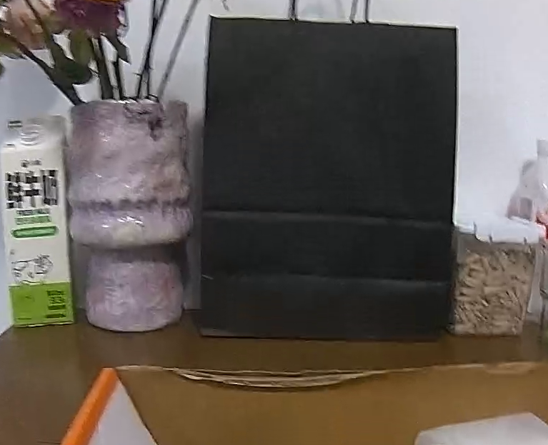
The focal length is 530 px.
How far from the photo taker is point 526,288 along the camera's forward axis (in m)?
0.549

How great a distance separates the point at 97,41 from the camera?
1.590 feet

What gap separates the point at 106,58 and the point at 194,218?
7.82 inches

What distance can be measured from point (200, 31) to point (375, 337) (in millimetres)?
401

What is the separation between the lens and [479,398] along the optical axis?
0.299 metres

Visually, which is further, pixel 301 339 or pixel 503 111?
pixel 503 111

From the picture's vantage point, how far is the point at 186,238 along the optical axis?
56.1 centimetres

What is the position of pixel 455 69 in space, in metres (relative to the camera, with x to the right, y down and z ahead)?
(0.181, -0.159, 0.503)

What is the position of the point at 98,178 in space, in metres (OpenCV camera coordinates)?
(-0.173, -0.048, 0.510)

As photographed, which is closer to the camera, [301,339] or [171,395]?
[171,395]

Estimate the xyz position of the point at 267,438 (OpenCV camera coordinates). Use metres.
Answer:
(-0.003, 0.127, 0.296)

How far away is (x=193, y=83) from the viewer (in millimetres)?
612

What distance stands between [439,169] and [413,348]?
0.183m

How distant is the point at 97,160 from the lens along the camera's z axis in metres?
0.508

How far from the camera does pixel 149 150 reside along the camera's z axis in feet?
1.687

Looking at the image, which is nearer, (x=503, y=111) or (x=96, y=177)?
(x=96, y=177)

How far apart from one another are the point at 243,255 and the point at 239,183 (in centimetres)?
7.1

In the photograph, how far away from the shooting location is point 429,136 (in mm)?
516

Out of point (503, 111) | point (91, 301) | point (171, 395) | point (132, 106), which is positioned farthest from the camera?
point (503, 111)

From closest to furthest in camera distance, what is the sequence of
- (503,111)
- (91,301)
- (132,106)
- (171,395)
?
(171,395)
(132,106)
(91,301)
(503,111)

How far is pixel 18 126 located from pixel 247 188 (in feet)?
0.891

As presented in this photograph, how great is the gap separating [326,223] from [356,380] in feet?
0.828

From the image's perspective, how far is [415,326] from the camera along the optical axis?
53.8 centimetres
